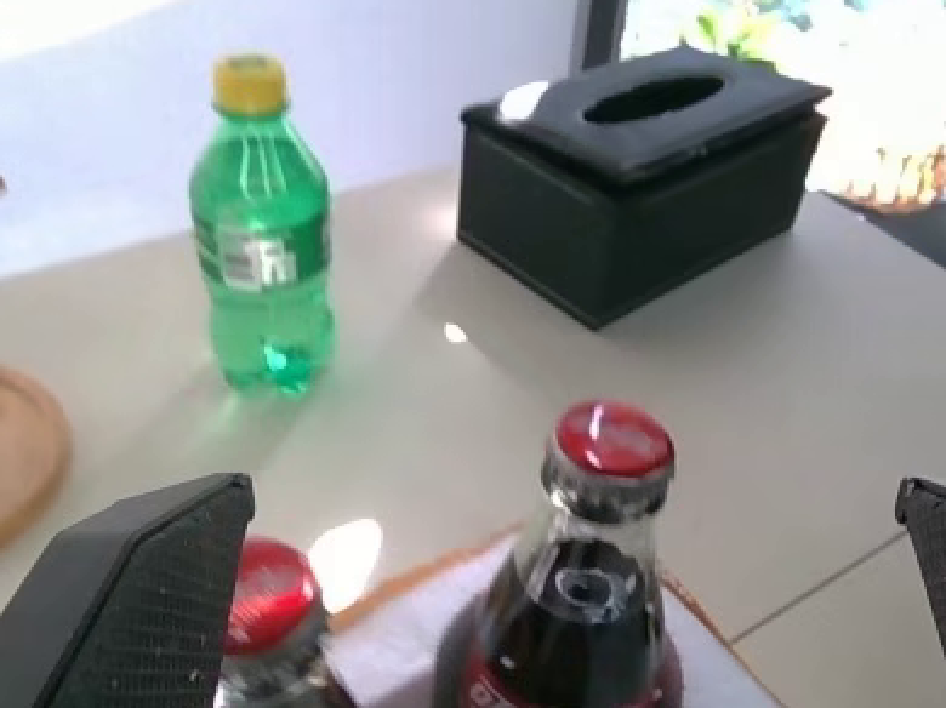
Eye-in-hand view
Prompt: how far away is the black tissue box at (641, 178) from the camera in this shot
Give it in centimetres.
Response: Depth: 53.1 cm.

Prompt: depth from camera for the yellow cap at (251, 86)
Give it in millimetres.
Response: That's 424 mm.

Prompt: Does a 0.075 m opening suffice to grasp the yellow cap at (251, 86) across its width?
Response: yes

